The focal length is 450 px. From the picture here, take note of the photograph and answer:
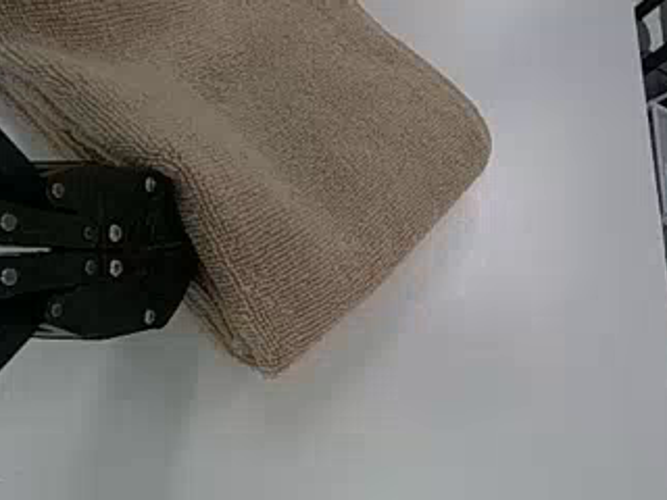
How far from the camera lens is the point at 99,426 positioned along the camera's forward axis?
0.171 meters

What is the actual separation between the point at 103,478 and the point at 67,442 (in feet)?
0.060

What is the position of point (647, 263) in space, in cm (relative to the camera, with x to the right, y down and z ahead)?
(21.8, 0.9, 30.5)

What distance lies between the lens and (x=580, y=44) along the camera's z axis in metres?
0.352

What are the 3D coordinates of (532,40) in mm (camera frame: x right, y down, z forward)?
(150, -158, 335)

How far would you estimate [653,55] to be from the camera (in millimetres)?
1777

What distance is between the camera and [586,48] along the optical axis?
0.353 m

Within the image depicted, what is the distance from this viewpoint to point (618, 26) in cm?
37.6

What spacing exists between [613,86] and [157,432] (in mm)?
395

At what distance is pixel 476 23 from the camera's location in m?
0.314

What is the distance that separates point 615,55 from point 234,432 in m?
0.403

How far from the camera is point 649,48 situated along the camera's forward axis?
6.343ft

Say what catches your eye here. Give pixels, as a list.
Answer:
- towel (315, 134)

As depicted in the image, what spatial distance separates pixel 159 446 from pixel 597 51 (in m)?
0.410

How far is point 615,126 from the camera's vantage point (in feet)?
1.111
